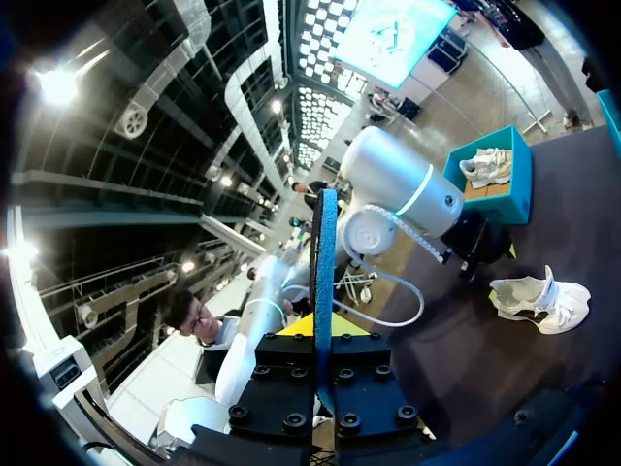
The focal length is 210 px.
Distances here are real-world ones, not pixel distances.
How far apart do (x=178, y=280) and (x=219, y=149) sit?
4569mm

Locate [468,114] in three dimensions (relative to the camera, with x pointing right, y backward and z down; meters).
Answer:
(2.202, -2.103, -1.906)

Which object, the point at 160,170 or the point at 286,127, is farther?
the point at 286,127

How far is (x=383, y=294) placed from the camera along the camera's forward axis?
2.400 meters

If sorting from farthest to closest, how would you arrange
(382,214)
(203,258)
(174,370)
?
1. (203,258)
2. (174,370)
3. (382,214)

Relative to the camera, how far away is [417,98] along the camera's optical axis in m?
4.501

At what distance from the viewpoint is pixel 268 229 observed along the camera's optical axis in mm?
7272

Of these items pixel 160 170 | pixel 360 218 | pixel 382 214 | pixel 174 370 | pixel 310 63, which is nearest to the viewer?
pixel 382 214

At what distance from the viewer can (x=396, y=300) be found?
875 millimetres

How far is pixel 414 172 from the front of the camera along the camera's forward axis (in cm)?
25.0

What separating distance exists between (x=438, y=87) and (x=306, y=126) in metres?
5.127

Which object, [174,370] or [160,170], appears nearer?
[174,370]

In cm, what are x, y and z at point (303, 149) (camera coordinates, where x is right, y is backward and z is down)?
(-84.1, -765.1, -356.2)

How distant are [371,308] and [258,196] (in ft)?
21.218

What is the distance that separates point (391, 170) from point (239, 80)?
18.827 ft

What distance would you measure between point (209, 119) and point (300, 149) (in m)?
3.986

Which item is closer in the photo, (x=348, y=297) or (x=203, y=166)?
(x=348, y=297)

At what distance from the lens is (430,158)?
2.917m

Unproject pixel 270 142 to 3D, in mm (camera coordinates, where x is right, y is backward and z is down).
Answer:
(-2103, -7161, -3763)

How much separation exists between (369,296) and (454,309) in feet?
7.324

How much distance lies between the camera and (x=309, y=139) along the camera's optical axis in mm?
7433

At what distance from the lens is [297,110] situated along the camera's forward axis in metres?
6.844

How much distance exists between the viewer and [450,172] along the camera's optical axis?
714 millimetres
